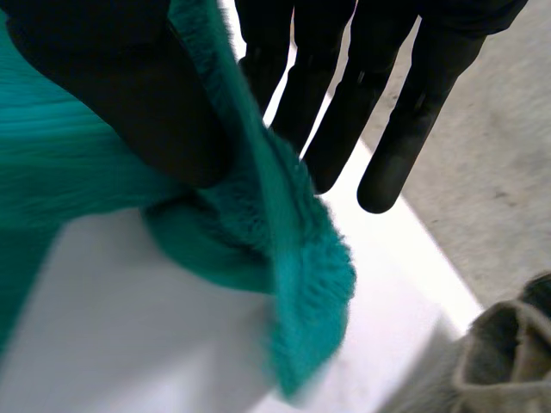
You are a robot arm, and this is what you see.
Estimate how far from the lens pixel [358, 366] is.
18.1 centimetres
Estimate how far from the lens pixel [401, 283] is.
29.6 centimetres
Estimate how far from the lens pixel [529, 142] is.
43.2 centimetres
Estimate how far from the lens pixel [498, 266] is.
46.3 centimetres
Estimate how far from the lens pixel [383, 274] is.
27.7 centimetres
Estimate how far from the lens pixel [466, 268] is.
48.4 centimetres
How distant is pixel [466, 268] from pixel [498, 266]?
3.9 centimetres
